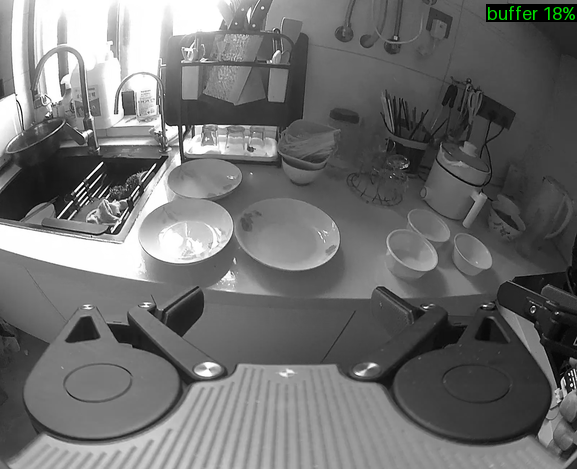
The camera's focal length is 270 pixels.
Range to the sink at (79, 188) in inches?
24.5 inches
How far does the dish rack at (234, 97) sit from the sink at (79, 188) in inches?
20.8 inches
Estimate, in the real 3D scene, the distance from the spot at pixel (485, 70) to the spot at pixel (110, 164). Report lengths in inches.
54.3 inches
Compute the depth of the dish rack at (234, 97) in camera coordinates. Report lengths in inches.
25.4 inches
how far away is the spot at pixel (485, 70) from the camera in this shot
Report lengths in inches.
26.6 inches
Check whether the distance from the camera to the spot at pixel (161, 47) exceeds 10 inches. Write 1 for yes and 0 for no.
1
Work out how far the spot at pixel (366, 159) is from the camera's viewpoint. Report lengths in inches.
28.8 inches
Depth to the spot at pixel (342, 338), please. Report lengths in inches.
24.1 inches
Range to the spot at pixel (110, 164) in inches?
29.3 inches
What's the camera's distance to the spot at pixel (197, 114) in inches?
27.4 inches
